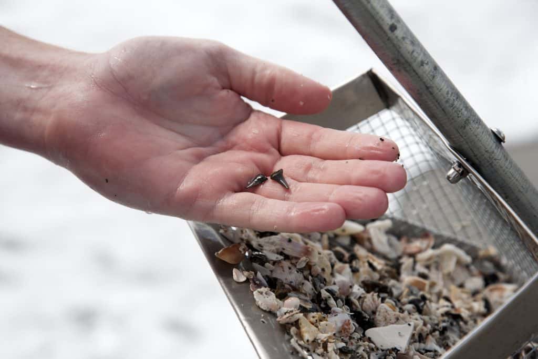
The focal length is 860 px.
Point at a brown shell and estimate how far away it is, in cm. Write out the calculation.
Pixel: (232, 253)
Opposite edges: (216, 256), (246, 250)
Size in the image = √((246 − 216)² + (256 − 250)²) = 31 px
Real size ≈ 1.8 cm
Depth = focal length × real size / size in the image = 860 × 1.8 / 31 = 49.9 cm
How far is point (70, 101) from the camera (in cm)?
55.9
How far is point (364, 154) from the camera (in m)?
0.51
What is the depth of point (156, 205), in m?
0.53
